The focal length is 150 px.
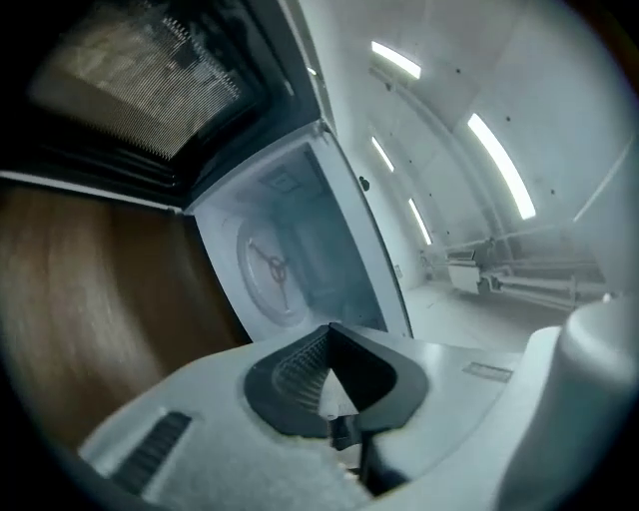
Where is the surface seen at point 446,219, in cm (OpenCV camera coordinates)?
(309.3, -86.8, 311.1)

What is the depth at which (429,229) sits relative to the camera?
3813 mm

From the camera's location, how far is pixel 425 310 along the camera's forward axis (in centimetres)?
287.6

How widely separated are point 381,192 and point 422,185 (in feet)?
4.904

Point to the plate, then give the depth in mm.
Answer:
[267, 274], 287 mm

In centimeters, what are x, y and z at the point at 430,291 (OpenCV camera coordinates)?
(302.0, 108.2, 364.9)

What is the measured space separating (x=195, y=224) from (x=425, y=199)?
486.5cm

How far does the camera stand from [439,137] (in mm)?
2061

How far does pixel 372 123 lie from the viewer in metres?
3.997

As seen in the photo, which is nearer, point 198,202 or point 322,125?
point 322,125

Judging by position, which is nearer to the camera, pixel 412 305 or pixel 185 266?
pixel 185 266

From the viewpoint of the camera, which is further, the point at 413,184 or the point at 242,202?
the point at 413,184

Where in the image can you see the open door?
[130, 80]

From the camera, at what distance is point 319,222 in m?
0.426

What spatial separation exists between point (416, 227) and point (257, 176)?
17.265ft

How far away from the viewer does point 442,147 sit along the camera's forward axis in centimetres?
214.2

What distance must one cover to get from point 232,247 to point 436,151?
405.7 centimetres

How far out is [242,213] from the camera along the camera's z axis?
263mm

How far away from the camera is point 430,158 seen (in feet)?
8.930
